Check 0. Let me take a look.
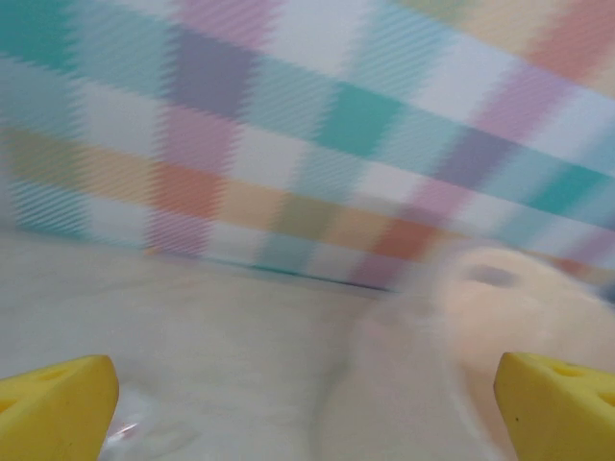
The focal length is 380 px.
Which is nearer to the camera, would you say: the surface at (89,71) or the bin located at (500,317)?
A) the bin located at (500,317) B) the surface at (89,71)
B) the surface at (89,71)
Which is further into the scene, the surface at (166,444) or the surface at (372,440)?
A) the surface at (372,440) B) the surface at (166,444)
A) the surface at (372,440)
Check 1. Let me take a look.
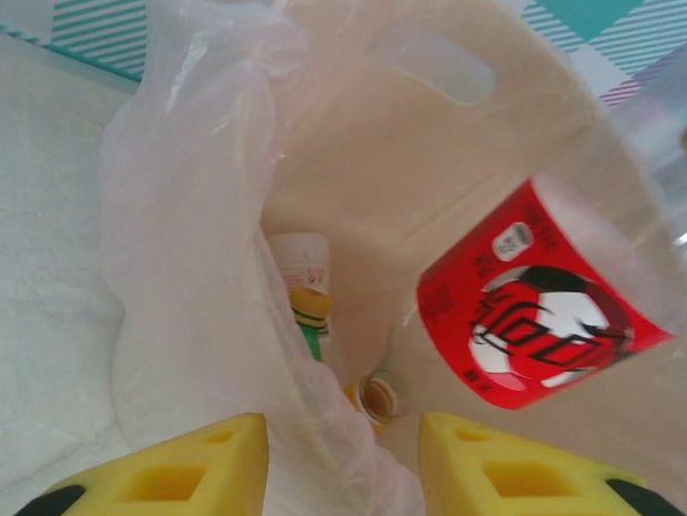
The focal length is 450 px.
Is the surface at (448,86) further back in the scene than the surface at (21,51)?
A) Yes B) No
B) No
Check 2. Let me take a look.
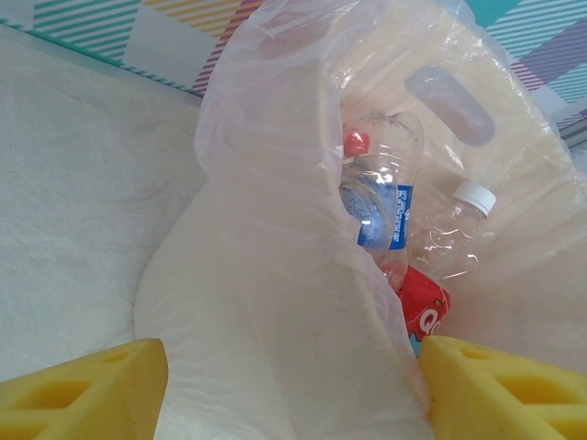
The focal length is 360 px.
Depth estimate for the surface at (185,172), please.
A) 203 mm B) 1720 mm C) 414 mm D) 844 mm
C) 414 mm
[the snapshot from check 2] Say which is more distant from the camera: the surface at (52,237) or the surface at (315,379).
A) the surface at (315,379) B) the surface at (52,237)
B) the surface at (52,237)
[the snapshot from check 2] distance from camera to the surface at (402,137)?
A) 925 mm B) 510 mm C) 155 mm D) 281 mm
D) 281 mm
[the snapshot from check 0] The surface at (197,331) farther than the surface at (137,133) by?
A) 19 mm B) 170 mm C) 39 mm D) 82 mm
D) 82 mm
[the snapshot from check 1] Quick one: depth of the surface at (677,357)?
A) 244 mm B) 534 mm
A) 244 mm
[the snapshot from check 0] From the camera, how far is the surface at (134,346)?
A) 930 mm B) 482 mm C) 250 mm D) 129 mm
B) 482 mm
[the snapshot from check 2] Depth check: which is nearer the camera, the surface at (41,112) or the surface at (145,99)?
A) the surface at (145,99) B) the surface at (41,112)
B) the surface at (41,112)
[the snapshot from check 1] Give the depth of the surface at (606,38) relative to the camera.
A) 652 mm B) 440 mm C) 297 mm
B) 440 mm
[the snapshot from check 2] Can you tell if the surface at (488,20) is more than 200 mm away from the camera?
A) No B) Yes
B) Yes
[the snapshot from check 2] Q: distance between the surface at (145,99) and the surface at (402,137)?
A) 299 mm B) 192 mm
A) 299 mm
